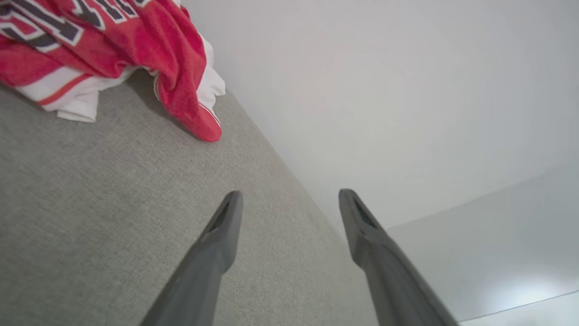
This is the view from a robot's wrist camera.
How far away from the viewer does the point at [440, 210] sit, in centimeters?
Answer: 78.8 centimeters.
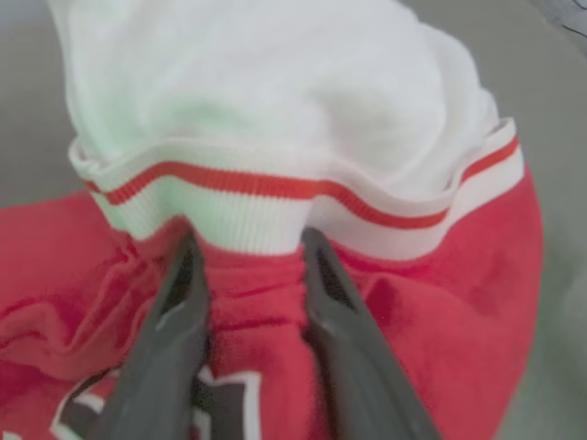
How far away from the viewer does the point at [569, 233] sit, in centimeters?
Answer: 45.2 centimeters.
